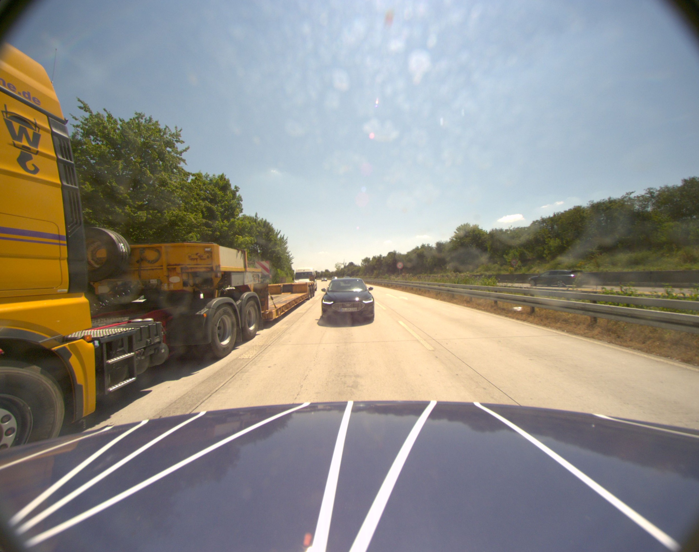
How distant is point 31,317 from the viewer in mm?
2006

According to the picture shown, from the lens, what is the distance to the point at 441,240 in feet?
171

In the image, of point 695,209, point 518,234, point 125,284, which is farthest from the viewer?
point 518,234

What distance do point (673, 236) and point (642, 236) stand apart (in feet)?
6.76

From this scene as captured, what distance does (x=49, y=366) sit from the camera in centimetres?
210

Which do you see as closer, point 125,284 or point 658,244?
point 125,284

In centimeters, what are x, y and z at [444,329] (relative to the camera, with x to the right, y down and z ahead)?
(276, 150, 725)

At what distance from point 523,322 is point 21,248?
9.91 meters

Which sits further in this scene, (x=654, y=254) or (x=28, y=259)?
(x=654, y=254)

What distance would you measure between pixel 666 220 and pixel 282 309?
94.8 feet

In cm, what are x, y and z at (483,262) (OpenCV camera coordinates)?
(2143, -254, 3968)

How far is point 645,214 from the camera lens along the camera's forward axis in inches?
777

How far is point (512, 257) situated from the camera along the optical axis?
105 ft

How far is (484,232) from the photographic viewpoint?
141 ft

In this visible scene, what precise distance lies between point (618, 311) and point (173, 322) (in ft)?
33.4

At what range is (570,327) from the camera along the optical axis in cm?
644

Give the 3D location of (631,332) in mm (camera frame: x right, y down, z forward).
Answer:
(6055, 1159, 5294)

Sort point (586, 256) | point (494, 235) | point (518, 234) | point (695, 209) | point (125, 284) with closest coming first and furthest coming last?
point (125, 284)
point (695, 209)
point (586, 256)
point (518, 234)
point (494, 235)

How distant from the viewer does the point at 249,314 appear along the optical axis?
6257mm

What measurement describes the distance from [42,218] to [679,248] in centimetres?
2972

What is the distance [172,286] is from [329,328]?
4.63m

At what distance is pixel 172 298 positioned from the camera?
4.28m

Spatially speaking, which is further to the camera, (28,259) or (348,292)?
(348,292)
